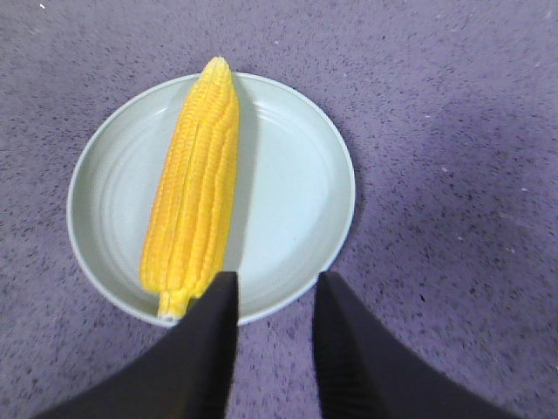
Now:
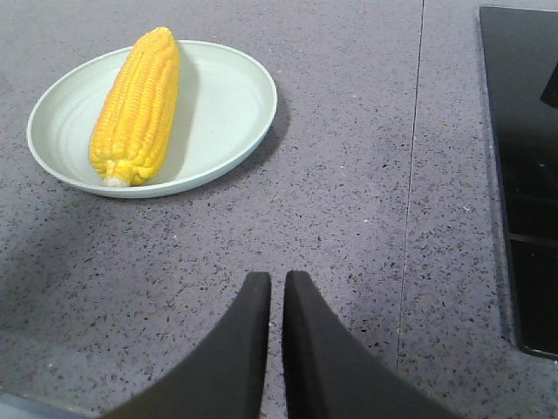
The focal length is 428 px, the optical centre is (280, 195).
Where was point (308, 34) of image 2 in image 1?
[392, 50]
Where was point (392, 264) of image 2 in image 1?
out of view
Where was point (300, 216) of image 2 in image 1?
hidden
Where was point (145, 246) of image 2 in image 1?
hidden
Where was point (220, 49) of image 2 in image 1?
[286, 91]
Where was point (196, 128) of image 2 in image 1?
[256, 209]
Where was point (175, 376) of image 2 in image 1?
on the gripper
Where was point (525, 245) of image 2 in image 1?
out of view
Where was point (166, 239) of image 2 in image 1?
hidden
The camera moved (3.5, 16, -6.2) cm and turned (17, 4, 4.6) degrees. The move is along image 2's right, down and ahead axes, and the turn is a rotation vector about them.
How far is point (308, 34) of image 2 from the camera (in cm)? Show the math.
Match in image 1: (392, 50)
Lens distortion: small
Corrected for the turn = (392, 50) rotated by (-17, -4, -4.6) degrees = (349, 177)
Disparity in y = 177 - 34 = 143 px
Pixels from centre = 177 - 195 = -18 px
Depth = (focal length · move down - pixels from centre · move ahead) / disparity = (428 · 16 - (-18) · (-6.2)) / 143 = (6848 - 111.6) / 143 = 6736.4 / 143 = 47.1 cm
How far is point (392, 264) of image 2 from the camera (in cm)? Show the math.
Match in image 1: out of view, so can't triangulate
Estimated depth ≈ 26.5 cm
